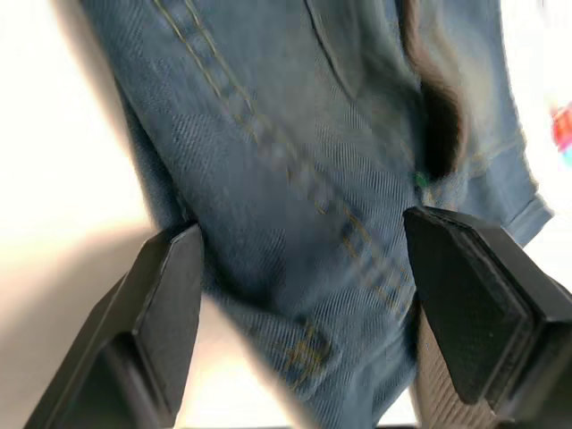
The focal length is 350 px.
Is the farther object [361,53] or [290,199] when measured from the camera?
[361,53]

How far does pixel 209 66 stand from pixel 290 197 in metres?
0.046

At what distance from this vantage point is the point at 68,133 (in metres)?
0.086

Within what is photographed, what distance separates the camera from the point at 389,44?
163mm

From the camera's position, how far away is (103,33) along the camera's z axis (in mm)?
88

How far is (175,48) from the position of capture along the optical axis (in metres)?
0.092

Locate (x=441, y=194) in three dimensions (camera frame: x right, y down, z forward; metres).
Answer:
(0.079, -0.009, 0.173)

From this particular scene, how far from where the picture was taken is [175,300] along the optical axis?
0.075 meters

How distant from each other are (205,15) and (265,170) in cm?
4.8

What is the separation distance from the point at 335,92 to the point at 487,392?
11.4 centimetres

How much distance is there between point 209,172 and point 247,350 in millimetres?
54

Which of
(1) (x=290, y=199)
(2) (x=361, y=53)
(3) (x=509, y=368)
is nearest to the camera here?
(3) (x=509, y=368)

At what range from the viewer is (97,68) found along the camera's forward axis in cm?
9.0

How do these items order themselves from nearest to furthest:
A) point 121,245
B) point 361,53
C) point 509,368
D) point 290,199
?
1. point 509,368
2. point 121,245
3. point 290,199
4. point 361,53

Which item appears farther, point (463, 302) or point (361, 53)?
point (361, 53)

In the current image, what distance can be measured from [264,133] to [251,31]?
3.5 centimetres

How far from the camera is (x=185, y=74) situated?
9.3cm

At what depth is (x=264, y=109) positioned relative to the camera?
0.368 feet

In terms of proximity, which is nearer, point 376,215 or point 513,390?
point 513,390

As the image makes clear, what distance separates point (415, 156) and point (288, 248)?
9.0 cm

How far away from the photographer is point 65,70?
0.087 metres

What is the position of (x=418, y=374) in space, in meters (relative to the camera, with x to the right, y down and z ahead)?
(0.067, 0.081, 0.172)

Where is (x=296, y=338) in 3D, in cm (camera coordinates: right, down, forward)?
(0.4, 3.8, 10.7)
